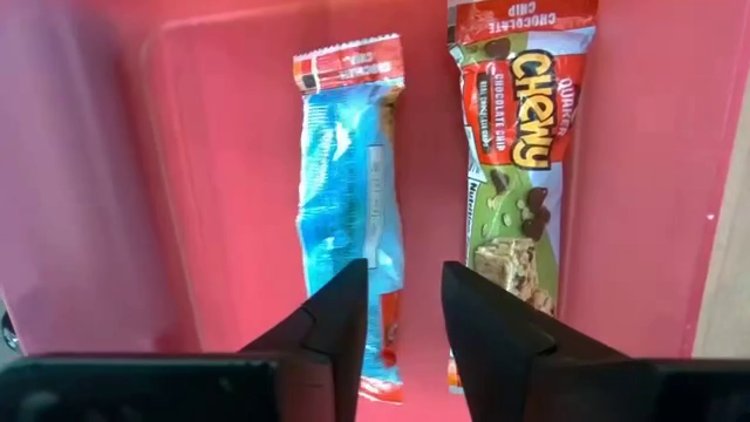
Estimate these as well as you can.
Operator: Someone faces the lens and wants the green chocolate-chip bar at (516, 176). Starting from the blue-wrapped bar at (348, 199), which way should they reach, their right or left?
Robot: left
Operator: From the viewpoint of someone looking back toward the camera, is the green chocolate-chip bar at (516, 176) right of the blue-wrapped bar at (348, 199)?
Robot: no
